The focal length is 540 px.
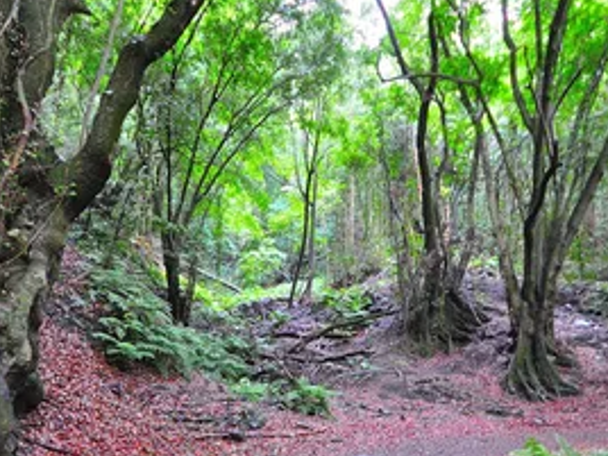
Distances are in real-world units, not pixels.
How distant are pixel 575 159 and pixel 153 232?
1112cm

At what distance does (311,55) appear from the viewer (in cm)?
1551

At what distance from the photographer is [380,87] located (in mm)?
17596

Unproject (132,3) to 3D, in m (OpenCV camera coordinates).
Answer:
(-3.96, -5.06, 13.57)

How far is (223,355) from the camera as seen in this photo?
11563 mm

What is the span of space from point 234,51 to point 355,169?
28.3 ft

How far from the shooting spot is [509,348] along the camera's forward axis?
1430 cm

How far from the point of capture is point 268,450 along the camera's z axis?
23.9 ft

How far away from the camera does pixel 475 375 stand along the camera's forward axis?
13.4m

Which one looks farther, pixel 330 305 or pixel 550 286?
pixel 330 305

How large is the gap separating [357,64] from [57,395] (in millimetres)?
14342

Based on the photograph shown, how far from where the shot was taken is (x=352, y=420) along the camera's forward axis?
964 centimetres

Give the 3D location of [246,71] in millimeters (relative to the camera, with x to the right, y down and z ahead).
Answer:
(-1434, -3776, 14351)

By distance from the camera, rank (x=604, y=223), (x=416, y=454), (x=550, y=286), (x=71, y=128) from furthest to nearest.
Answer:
1. (x=604, y=223)
2. (x=71, y=128)
3. (x=550, y=286)
4. (x=416, y=454)

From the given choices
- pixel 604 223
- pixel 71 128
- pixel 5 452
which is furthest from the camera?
pixel 604 223

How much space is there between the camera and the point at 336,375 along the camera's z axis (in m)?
13.4

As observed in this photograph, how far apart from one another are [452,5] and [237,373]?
365 inches

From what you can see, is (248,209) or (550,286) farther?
(248,209)

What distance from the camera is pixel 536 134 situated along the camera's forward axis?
39.9 ft

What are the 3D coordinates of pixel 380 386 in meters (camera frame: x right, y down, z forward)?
(1.86, 3.92, 12.76)

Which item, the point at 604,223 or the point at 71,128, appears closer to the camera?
the point at 71,128

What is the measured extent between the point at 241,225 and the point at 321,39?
9.57 m

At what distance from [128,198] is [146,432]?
266 inches
